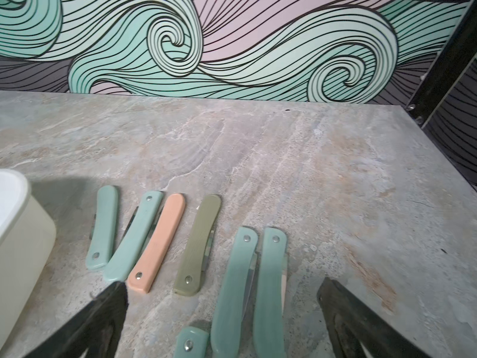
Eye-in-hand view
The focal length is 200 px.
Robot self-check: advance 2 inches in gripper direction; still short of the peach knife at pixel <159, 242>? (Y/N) Y.
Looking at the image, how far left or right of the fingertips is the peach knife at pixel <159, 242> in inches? Left: 2.3 inches.
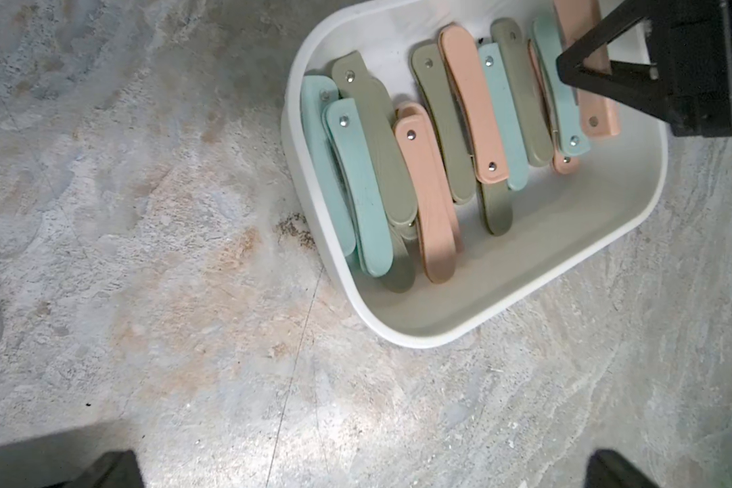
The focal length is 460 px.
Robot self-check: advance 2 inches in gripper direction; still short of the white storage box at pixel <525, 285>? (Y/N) Y.
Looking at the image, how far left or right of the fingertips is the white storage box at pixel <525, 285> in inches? Right: 3.7 inches.
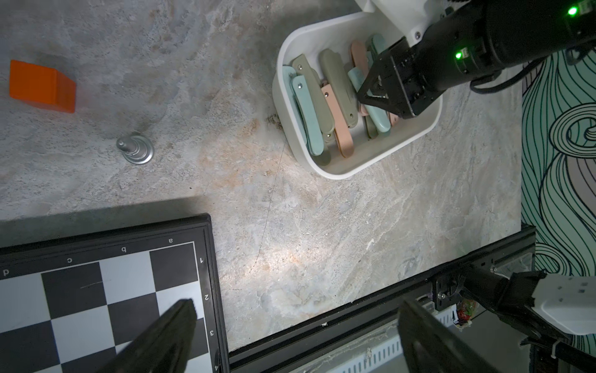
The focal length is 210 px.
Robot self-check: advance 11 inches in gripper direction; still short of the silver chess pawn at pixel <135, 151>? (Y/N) N.
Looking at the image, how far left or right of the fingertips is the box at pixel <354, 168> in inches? Right: 2.9 inches.
